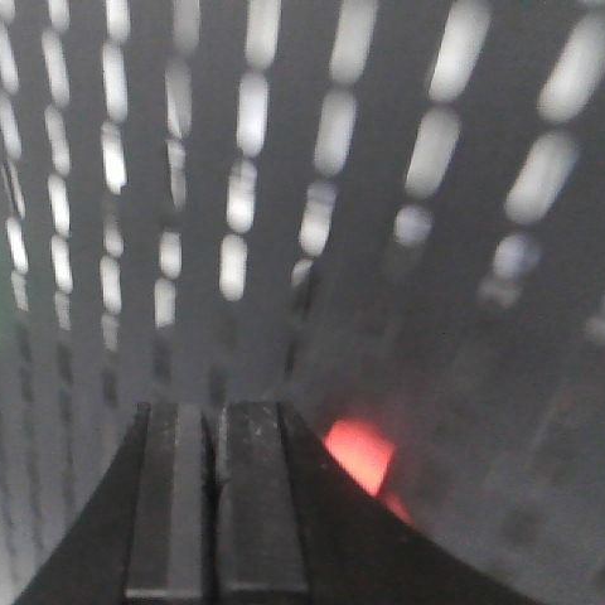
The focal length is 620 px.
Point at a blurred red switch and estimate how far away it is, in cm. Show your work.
Position in the image: (361, 455)
Edge pixels: (334, 423), (386, 475)
Span in the image = √((386 − 334)² + (475 − 423)²) = 74 px
Actual span ≈ 1.7 cm
Distance = focal length × actual span ÷ span in the image = 620 × 1.7 ÷ 74 = 14.2 cm
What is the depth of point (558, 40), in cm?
9.6
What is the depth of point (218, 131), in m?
0.128
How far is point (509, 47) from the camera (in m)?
0.100
